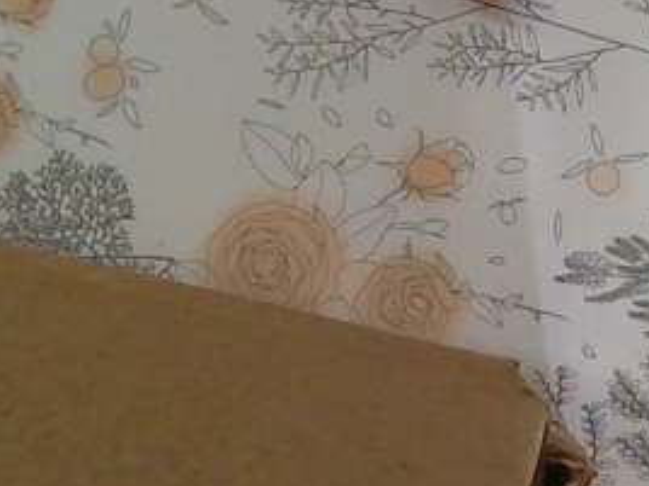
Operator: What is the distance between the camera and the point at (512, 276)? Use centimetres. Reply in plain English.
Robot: The point at (512, 276) has a depth from the camera of 26.1 cm.
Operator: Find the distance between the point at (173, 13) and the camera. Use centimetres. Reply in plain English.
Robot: Measured from the camera, the point at (173, 13) is 30.1 cm away.
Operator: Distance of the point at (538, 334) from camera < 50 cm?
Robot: Yep
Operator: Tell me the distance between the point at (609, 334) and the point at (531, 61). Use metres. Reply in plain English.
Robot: The 3D distance between the point at (609, 334) and the point at (531, 61) comes to 0.081 m.
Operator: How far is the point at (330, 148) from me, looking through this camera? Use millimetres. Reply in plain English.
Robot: The z-distance from the camera to the point at (330, 148) is 281 mm.
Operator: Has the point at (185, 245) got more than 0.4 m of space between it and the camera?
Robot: Nope
